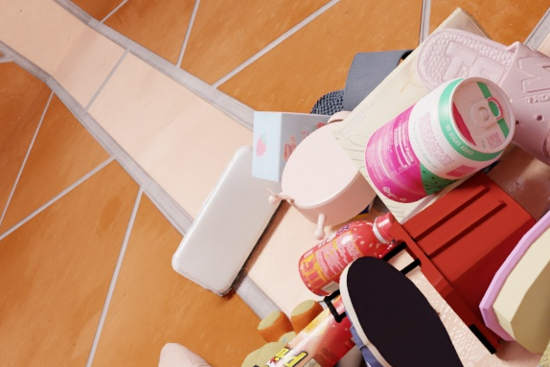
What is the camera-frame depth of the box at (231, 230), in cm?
127.2
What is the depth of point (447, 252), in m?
0.80
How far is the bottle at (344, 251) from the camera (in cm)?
105.5
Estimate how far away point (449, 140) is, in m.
0.84
